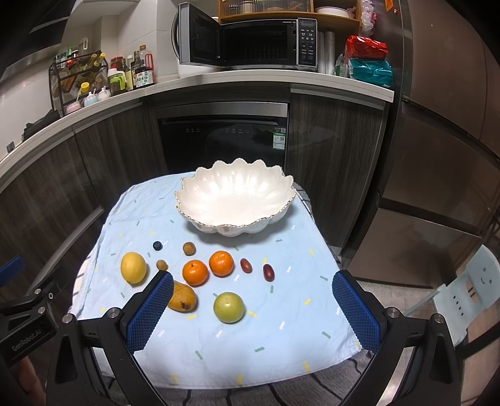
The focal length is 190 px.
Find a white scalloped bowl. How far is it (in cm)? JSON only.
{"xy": [237, 198], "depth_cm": 51.2}
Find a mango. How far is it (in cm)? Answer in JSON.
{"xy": [183, 300], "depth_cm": 26.2}
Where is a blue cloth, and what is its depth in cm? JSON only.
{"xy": [294, 330], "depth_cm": 25.1}
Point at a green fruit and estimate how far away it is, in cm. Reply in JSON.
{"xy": [228, 305], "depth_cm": 25.3}
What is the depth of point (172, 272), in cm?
33.8
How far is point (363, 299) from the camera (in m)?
0.073
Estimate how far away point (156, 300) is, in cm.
8.3
